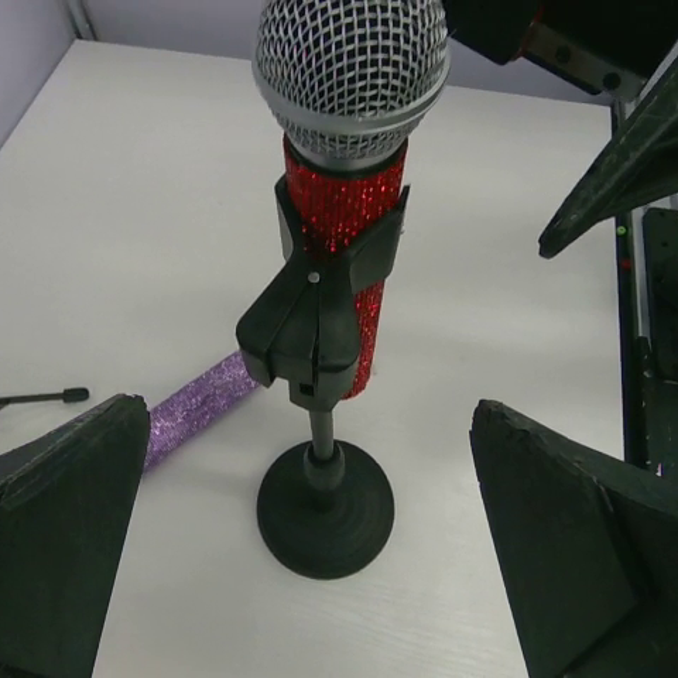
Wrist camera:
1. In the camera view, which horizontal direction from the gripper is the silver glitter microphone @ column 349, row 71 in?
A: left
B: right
B
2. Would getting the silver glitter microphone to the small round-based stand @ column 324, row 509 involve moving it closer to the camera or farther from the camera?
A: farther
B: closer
A
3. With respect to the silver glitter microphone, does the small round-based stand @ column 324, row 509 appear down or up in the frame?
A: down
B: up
A
